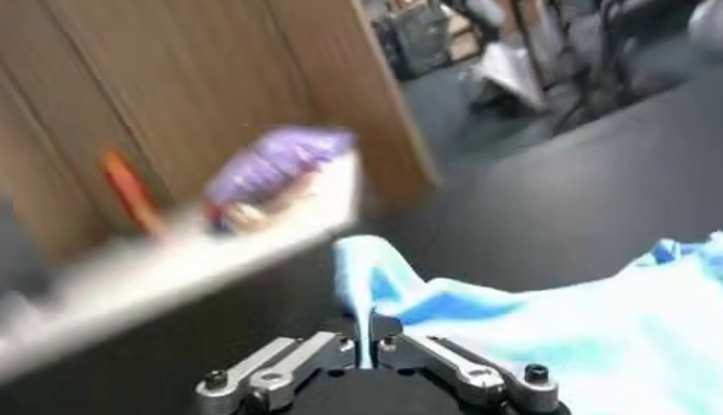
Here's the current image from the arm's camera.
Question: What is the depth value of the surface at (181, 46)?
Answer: 126.4 cm

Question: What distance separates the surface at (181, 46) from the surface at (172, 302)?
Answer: 85.7 cm

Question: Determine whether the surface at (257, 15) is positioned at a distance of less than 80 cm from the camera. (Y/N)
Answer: N

